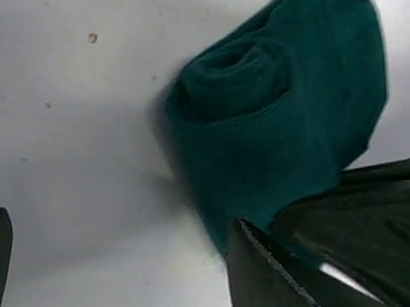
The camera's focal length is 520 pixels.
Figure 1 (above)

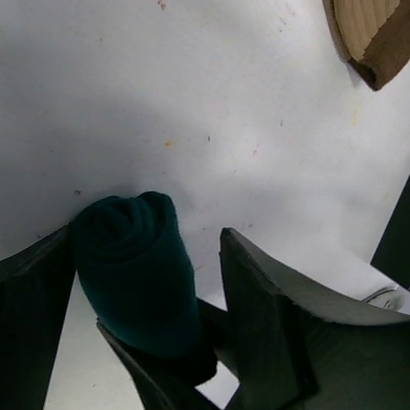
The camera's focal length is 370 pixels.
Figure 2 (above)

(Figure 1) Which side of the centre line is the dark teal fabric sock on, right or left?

Right.

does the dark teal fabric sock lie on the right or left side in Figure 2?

Left.

